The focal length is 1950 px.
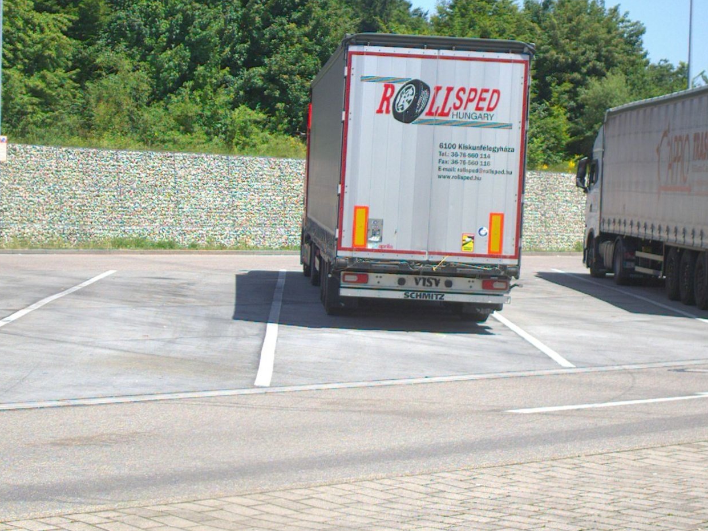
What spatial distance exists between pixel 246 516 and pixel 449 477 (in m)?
1.84

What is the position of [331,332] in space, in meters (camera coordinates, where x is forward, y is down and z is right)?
(25.86, 0.88, -0.30)

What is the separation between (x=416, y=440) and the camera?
14.0 m

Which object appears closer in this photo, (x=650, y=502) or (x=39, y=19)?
(x=650, y=502)

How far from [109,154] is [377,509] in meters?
42.1

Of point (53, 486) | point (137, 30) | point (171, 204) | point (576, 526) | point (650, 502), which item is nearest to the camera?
point (576, 526)

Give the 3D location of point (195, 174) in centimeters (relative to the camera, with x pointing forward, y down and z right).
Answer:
(5328, -247, -431)

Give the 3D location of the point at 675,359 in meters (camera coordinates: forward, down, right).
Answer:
(24.16, 1.15, 3.96)

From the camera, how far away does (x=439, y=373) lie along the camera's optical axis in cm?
2119

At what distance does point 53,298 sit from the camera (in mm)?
30045

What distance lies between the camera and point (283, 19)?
199 feet

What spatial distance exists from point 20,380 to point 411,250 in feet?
30.5

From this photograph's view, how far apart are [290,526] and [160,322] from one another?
17265 mm

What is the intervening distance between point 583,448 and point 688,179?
24.9 m

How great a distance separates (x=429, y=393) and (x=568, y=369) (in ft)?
13.5

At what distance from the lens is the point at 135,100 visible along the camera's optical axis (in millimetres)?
55069

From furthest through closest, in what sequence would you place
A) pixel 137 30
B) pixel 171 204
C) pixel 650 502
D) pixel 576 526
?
pixel 137 30 → pixel 171 204 → pixel 650 502 → pixel 576 526

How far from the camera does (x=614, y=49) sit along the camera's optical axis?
71383mm

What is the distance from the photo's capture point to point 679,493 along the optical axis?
415 inches

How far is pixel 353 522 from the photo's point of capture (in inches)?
366

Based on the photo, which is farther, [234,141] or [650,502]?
[234,141]

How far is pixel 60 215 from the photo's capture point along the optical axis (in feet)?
163
